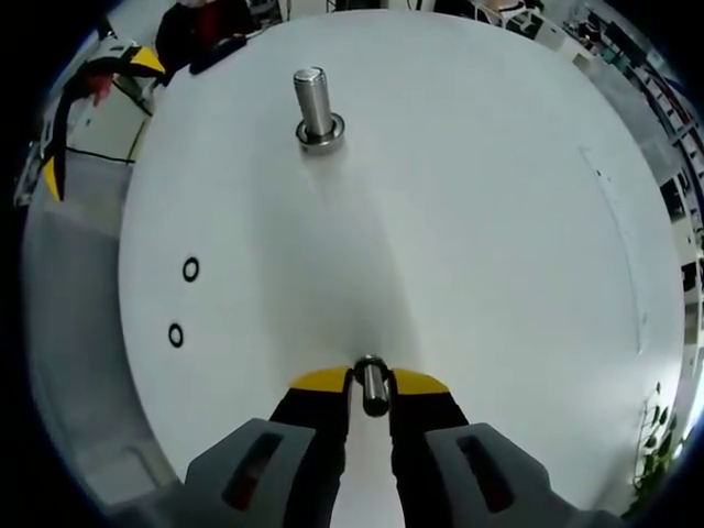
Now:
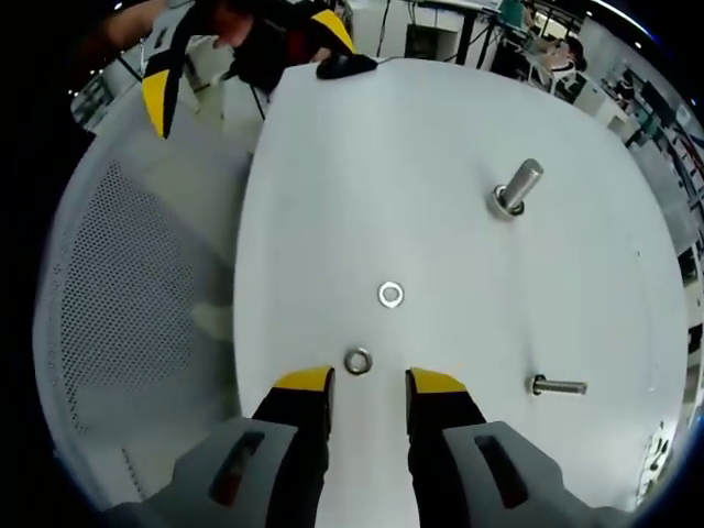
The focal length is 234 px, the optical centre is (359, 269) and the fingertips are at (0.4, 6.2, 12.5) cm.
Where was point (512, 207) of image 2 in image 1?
[323, 134]
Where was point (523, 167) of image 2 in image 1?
[294, 80]
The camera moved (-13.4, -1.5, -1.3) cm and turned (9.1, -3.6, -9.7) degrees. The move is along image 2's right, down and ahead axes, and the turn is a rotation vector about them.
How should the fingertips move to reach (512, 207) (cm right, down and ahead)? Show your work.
Same point in image 1: (323, 134)
Lens distortion: too large to triangulate
Depth ≈ 17.0 cm
Right of the camera ≈ 13.4 cm
Down from the camera ≈ -5.5 cm
From the fingertips = (right, down, depth) − fingertips = (13.4, -5.5, 17.0) − (0.4, 6.2, 12.5) = (13.0, -11.7, 4.5) cm
Between the fingers? no
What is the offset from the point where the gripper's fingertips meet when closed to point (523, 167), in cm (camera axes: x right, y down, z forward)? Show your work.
Same point in image 1: (294, 80)
Lens distortion: too large to triangulate
Depth ≈ 13.6 cm
Right of the camera ≈ 12.6 cm
Down from the camera ≈ -7.9 cm
From the fingertips = (right, down, depth) − fingertips = (12.6, -7.9, 13.6) − (0.4, 6.2, 12.5) = (12.2, -14.1, 1.1) cm
Between the fingers? no
